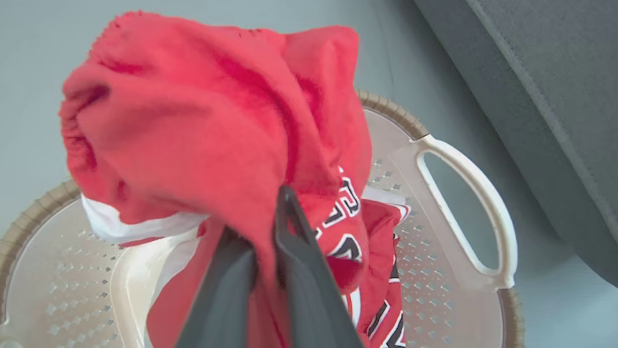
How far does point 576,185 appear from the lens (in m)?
0.328

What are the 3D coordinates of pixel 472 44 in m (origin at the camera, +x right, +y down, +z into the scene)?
(0.188, -0.150, 0.380)

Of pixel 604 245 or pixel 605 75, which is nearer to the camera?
pixel 605 75

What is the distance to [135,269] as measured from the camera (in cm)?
27.9

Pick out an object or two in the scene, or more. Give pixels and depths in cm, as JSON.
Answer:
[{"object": "perforated cream basket", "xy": [447, 313], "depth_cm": 25.6}]

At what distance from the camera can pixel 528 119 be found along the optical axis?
350 millimetres

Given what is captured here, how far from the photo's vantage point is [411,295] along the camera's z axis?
0.947ft

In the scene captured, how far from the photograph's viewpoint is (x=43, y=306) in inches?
6.65

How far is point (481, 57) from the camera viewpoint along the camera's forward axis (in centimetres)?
37.4

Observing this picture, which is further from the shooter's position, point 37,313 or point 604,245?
point 604,245

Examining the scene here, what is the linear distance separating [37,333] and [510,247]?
0.957 feet

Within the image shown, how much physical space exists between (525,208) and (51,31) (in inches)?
24.49

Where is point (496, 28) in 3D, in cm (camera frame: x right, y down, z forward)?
(19.0, -14.7, 33.5)

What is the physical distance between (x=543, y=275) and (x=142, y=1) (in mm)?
601

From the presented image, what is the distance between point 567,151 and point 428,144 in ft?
0.611

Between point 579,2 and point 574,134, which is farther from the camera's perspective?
point 574,134

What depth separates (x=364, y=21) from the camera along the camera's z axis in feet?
1.478

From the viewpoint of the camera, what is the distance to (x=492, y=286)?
0.226 meters
